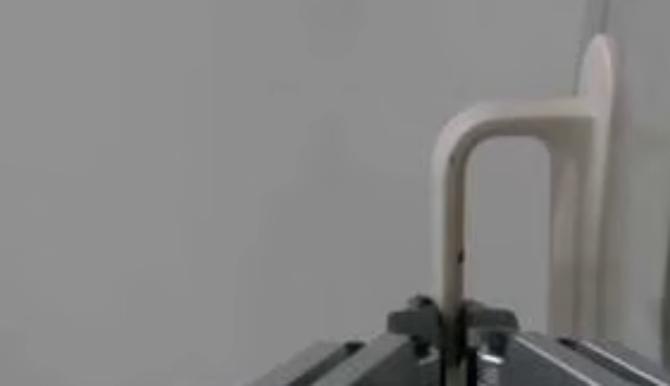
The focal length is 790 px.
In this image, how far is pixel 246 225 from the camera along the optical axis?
564 millimetres

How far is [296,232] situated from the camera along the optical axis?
22.14 inches

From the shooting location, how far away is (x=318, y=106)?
54.4 centimetres

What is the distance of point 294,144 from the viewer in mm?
550

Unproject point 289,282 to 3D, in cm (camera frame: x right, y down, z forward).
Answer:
(-3.0, 6.2, 57.0)

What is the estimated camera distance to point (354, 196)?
0.553 m

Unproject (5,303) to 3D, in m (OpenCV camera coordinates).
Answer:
(-0.234, 0.078, 0.594)

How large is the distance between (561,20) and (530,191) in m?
0.120

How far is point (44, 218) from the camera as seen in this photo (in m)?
0.579

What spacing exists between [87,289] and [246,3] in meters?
0.234

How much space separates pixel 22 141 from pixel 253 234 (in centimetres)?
17.5

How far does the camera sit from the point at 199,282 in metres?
0.575

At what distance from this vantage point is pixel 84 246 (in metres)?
0.580

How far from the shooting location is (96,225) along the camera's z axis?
57.6cm

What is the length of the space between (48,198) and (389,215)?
242mm

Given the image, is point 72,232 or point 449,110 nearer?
point 449,110

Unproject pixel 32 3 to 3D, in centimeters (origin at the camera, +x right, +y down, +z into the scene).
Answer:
(-20.7, -13.1, 55.2)

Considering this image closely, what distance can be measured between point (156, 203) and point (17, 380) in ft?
0.555

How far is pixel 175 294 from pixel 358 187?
15.3 centimetres
